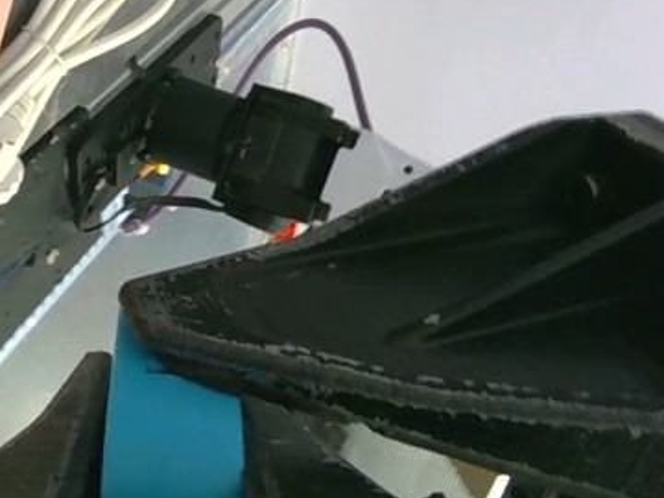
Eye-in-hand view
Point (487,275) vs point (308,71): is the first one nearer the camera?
yes
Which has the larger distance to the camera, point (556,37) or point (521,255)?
point (556,37)
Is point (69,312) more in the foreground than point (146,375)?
no
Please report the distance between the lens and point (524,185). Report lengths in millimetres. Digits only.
132
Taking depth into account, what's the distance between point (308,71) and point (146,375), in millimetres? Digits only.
793
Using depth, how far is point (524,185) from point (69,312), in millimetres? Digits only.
479
